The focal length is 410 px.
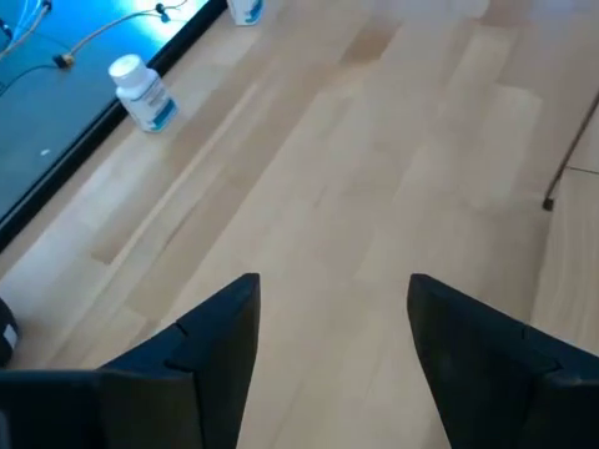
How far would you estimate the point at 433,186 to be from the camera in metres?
0.380

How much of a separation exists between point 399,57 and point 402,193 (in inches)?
8.12

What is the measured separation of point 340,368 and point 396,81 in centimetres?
33.0

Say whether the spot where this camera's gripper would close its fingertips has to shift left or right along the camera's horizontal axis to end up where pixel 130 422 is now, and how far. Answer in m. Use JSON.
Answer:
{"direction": "left", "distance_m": 0.026}

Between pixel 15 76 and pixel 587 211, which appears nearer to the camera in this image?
pixel 587 211

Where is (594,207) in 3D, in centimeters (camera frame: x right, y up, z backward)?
(21.0, 1.2, -28.7)

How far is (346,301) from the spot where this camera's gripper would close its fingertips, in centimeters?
23.3

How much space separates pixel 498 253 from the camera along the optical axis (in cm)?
33.1

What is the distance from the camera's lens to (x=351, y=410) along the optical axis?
0.289 metres

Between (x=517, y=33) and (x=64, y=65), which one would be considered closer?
(x=517, y=33)

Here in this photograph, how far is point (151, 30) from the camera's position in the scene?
2563mm

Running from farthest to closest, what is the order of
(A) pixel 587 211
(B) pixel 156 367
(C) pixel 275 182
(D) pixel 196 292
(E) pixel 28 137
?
(E) pixel 28 137, (C) pixel 275 182, (D) pixel 196 292, (A) pixel 587 211, (B) pixel 156 367

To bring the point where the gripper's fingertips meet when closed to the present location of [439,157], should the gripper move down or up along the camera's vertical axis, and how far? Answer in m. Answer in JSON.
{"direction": "up", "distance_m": 0.085}

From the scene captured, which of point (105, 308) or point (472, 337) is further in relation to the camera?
point (105, 308)

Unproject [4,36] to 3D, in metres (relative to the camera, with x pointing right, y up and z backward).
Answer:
(-2.156, 1.372, -2.902)

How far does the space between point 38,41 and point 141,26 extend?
33.14 inches

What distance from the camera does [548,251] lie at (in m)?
0.278

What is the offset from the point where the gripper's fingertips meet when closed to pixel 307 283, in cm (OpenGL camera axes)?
(-0.2, -3.2, -24.3)

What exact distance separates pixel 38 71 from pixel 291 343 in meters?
3.018

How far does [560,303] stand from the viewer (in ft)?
0.843

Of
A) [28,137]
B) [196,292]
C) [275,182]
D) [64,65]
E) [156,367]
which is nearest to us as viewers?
[156,367]

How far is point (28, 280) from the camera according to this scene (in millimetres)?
425

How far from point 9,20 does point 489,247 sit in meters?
3.944

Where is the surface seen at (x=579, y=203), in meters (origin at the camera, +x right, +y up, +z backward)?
(0.202, 0.015, -0.291)

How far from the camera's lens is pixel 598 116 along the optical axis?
0.384 meters

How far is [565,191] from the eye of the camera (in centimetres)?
29.9

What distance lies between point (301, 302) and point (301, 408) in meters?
0.084
